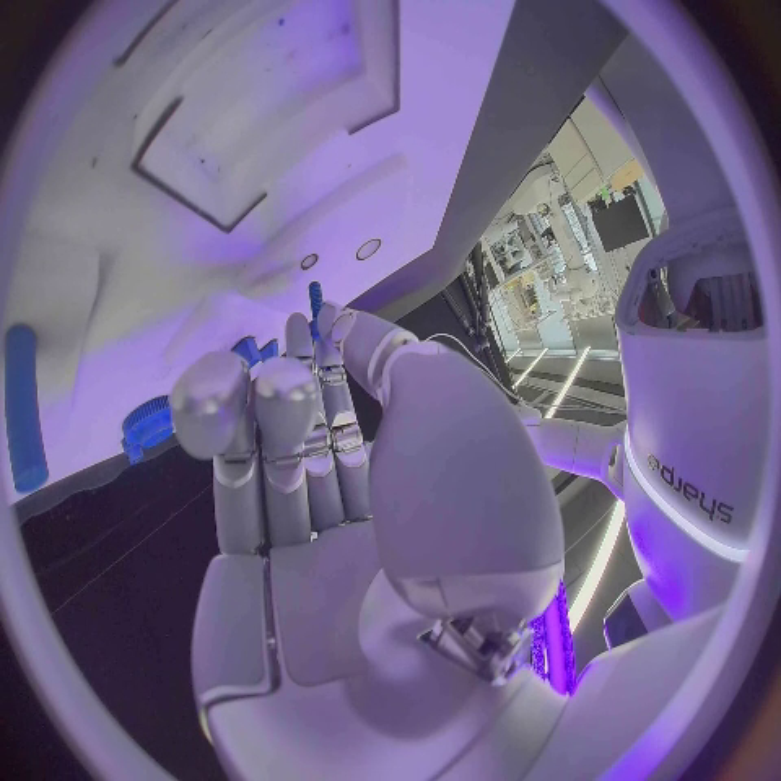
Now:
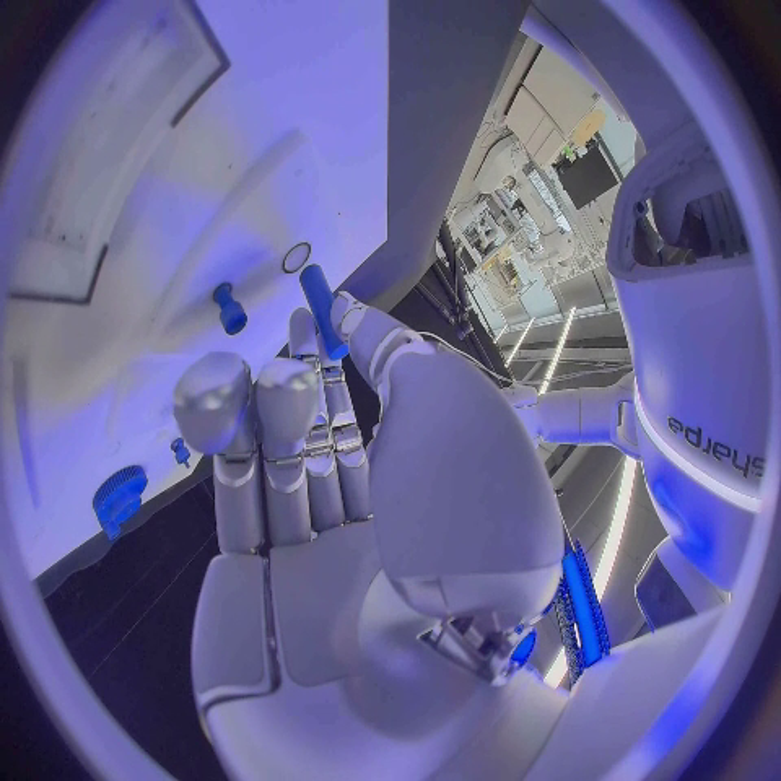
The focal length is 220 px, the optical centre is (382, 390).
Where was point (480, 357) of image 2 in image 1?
[493, 371]
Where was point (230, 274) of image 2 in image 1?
[321, 247]
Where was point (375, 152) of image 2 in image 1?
[447, 180]
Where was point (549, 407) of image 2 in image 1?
[549, 432]
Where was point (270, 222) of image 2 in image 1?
[362, 216]
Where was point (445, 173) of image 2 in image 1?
[492, 202]
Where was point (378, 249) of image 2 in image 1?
[424, 254]
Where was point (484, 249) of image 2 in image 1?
[508, 269]
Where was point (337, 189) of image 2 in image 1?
[413, 203]
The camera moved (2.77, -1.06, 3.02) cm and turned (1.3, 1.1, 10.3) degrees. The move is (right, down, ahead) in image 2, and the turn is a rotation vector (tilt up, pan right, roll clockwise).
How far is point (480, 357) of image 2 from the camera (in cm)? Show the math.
In image 1: (493, 371)
Lens distortion: too large to triangulate
Depth ≈ 65.2 cm
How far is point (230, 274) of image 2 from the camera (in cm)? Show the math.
In image 1: (321, 247)
Lens distortion: too large to triangulate
Depth ≈ 9.4 cm
